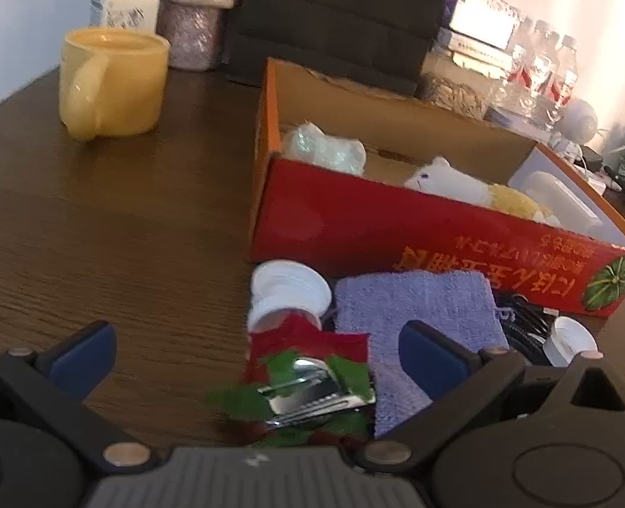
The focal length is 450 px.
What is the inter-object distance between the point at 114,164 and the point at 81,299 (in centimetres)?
14.7

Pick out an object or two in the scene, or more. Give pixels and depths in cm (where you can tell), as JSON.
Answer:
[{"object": "red box", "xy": [410, 235], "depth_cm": 25.6}, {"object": "counter", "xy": [23, 235], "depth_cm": 22.1}, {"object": "purple cloth", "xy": [416, 312]}, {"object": "red-green foil clutter", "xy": [303, 384], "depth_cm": 15.8}]

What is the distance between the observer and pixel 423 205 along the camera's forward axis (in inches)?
9.56

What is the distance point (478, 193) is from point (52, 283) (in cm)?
28.2

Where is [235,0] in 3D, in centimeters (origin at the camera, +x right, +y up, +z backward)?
(-9.3, 32.8, -50.5)

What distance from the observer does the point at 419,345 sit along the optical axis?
0.424 ft

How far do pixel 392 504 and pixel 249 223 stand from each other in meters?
0.246

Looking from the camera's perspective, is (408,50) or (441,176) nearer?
(441,176)

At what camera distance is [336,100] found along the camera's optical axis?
0.429 metres

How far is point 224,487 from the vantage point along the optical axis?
2.12 inches

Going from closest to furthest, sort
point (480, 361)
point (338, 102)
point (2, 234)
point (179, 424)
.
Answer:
point (480, 361) < point (179, 424) < point (2, 234) < point (338, 102)

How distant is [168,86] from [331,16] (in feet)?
0.751

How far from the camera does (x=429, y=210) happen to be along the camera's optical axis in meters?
0.245

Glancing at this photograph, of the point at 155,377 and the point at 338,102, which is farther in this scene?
the point at 338,102

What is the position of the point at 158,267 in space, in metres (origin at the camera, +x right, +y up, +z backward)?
(-0.086, -0.008, -0.238)

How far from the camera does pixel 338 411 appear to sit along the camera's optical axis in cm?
15.5

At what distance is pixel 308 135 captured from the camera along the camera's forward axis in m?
0.293

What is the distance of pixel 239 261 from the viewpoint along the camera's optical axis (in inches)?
10.34
